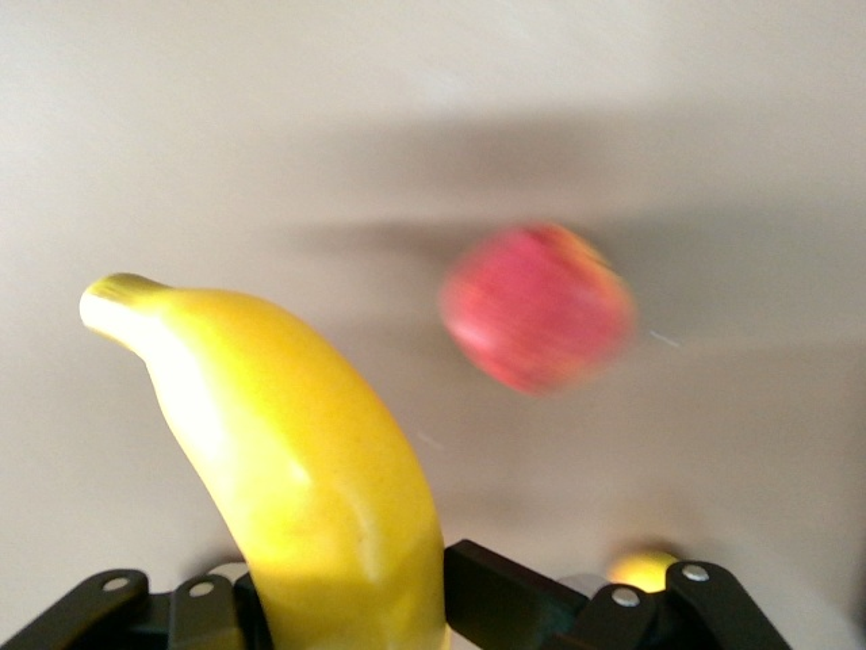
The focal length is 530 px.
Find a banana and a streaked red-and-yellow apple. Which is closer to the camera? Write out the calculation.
Banana: at (291, 459), depth ≈ 9.7 cm
Streaked red-and-yellow apple: at (539, 309), depth ≈ 21.5 cm
Comparison: 9.7 < 21.5
Closer: banana
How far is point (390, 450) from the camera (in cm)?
10.9
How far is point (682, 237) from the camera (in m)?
0.249
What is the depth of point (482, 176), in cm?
25.0
